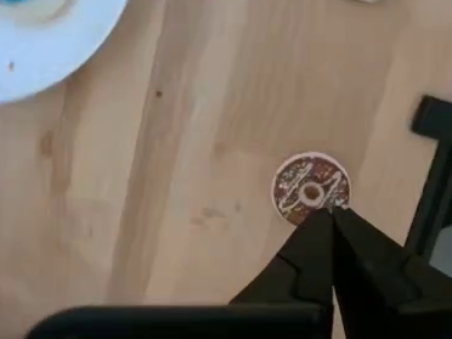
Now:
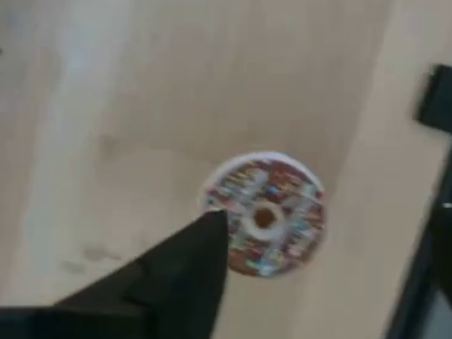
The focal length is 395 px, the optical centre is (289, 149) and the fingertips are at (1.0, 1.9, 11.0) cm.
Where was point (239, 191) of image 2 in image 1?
[296, 176]
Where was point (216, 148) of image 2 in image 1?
[283, 150]
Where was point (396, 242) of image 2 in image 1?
[400, 211]
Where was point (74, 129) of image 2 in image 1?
[201, 140]
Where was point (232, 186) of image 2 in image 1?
[292, 172]
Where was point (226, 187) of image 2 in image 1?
[289, 173]
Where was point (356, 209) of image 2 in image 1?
[371, 188]
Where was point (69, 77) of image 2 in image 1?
[198, 109]
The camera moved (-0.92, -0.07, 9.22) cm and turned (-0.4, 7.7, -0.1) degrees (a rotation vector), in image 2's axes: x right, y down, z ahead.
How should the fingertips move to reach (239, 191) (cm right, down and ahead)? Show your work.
In image 1: (296, 176)
Lens distortion: small
Corrected for the turn = (296, 176) rotated by (0.4, -7.7, 0.1) degrees = (243, 173)
Parallax in y = 173 - 191 = -18 px
Pixels from centre = 173 - 149 = 24 px
Depth = (focal length × move down - pixels from centre × move ahead) / parallax = (395 × (-0.07) - 24 × 9.22) / (-18) = (-27.65 - 221.28) / (-18) = -248.93 / (-18) = 13.8 cm
Right of the camera = (x - centre x) × depth / focal length = (239 - 289) × 13.8 / 395 = -1.7 cm
Down from the camera = (y - centre y) × depth / focal length = (191 - 149) × 13.8 / 395 = 1.5 cm
Offset = (right, down, depth) - fingertips = (-1.7, 1.5, 13.8) - (1.0, 1.9, 11.0) = (-2.7, -0.4, 2.8) cm
If I closed now, would that point be between the fingertips? no
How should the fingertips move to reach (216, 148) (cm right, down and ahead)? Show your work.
In image 1: (283, 150)
Lens distortion: small, but there's too little parallax to triangulate reliably
Depth by eye ≈ 15.0 cm
Right of the camera = (x - centre x) × depth / focal length = (216 - 289) × 15.0 / 395 = -2.8 cm
Down from the camera = (y - centre y) × depth / focal length = (148 - 149) × 15.0 / 395 = 0.0 cm
Offset = (right, down, depth) - fingertips = (-2.8, 0.0, 15.0) - (1.0, 1.9, 11.0) = (-3.8, -1.9, 4.0) cm
If I closed now, would that point be between the fingertips? no
